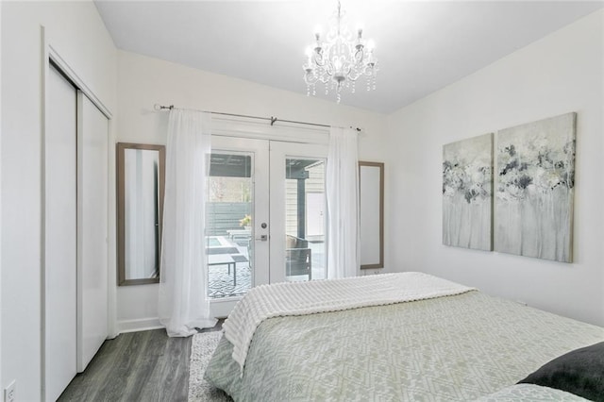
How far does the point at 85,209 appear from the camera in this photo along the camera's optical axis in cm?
228

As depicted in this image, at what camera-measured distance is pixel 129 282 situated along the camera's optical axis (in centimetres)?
307

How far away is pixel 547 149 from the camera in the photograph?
222 cm

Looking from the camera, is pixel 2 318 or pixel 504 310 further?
pixel 504 310

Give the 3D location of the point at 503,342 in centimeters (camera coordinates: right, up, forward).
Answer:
(87, -61, 129)

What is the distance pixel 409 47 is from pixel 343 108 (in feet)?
4.67

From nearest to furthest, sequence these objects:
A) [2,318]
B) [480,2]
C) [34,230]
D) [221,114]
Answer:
[2,318] → [34,230] → [480,2] → [221,114]

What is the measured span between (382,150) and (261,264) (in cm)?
228

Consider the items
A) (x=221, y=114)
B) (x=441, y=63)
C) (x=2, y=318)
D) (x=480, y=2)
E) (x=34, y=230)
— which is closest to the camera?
(x=2, y=318)

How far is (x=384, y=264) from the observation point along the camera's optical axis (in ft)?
13.8

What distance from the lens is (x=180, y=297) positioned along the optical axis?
3.03 meters

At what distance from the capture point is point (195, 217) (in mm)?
3141

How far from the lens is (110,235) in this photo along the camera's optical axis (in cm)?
289

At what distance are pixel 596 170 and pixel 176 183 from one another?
3.42 metres

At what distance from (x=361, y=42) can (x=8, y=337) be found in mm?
2322

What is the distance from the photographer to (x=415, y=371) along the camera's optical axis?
41.8 inches

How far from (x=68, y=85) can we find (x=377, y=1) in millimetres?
2212

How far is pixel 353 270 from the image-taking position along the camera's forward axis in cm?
379

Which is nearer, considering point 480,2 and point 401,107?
point 480,2

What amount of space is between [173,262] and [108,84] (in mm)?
1813

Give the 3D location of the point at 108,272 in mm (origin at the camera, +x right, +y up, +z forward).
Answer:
(-1846, -678, 2840)

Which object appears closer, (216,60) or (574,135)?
(574,135)

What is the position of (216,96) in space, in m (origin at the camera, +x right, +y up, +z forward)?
(-0.97, 1.19, 3.39)
